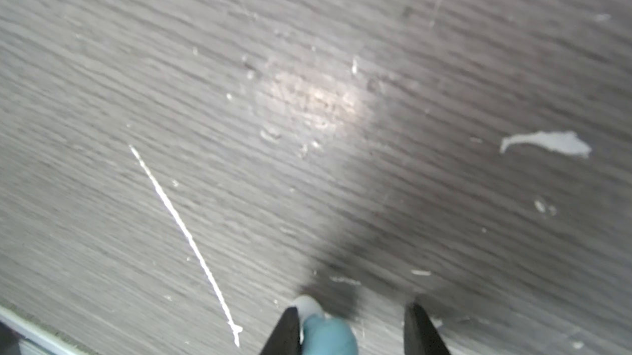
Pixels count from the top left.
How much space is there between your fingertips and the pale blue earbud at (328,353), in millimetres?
12 mm
